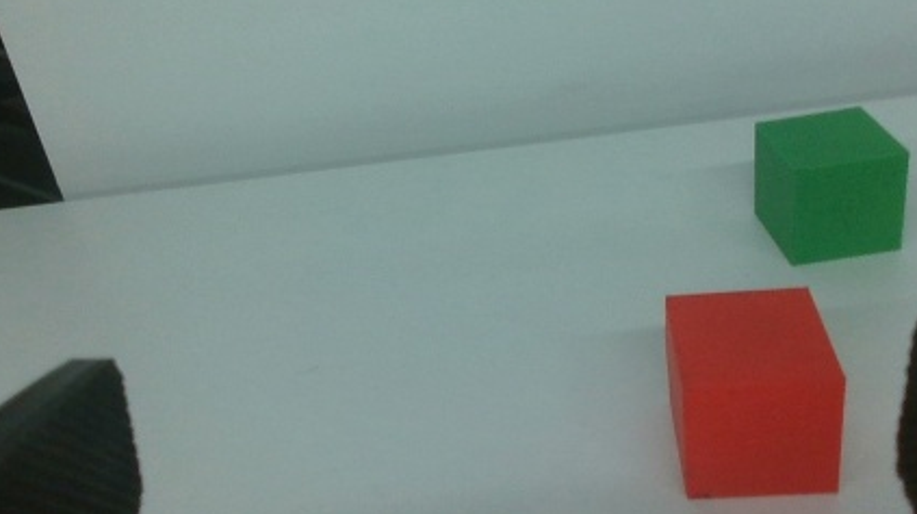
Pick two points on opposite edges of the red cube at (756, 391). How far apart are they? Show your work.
Physical size ≈ 6.7 cm
Edges: (751, 292), (763, 495)
Apparent size = √((763 − 751)² + (495 − 292)²) = 203 px
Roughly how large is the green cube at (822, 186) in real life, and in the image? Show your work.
Physical size ≈ 7.0 cm
Edges: (755, 196), (907, 174)
Apparent size = √((907 − 755)² + (196 − 174)²) = 154 px
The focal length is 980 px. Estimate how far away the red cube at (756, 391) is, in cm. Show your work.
Distance from the camera = focal length × physical size ÷ apparent size = 980 × 6.7 ÷ 203 = 32.3 cm
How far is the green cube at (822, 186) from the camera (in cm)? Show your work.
Distance from the camera = focal length × physical size ÷ apparent size = 980 × 7.0 ÷ 154 = 44.5 cm
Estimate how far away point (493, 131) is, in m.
0.63
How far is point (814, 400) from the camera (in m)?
0.30
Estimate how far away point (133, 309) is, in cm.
47.4
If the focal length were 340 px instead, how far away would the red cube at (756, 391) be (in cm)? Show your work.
Distance from the camera = focal length × physical size ÷ apparent size = 340 × 6.7 ÷ 203 = 11.2 cm
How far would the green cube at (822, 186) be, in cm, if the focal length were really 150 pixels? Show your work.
Distance from the camera = focal length × physical size ÷ apparent size = 150 × 7.0 ÷ 154 = 6.8 cm
